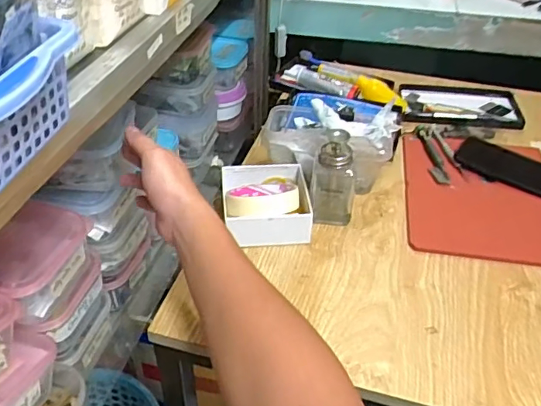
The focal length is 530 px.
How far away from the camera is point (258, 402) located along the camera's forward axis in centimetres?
38.9

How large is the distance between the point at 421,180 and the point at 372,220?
0.353 ft

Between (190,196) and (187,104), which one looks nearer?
(190,196)

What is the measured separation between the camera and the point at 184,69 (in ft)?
2.720

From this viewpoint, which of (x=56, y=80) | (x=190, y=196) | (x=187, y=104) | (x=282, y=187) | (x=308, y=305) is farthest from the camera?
(x=187, y=104)

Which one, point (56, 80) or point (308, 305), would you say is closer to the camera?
point (56, 80)

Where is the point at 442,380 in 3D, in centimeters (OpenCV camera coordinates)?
(15.8, 16.3, 49.0)

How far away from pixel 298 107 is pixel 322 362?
47.0 cm

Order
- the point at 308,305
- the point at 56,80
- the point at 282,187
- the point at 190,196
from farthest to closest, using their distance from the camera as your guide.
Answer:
the point at 282,187 > the point at 308,305 > the point at 190,196 > the point at 56,80

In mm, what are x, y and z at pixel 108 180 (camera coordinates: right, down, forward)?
(-196, -27, 643)

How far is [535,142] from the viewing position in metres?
0.734

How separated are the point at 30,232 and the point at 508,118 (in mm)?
662

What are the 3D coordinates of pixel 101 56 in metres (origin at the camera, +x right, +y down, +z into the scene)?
(-0.157, -0.136, 0.493)

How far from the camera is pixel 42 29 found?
0.354 meters

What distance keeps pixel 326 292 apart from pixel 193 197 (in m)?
0.180

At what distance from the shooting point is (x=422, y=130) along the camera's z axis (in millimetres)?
755

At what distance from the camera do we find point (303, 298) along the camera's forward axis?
566 mm

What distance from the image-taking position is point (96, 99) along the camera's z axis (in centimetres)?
45.6

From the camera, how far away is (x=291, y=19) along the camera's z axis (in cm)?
99.7

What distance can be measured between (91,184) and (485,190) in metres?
0.491

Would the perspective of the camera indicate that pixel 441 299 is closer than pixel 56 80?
No

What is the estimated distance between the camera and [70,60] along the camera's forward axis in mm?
466

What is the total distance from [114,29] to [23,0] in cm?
19.9
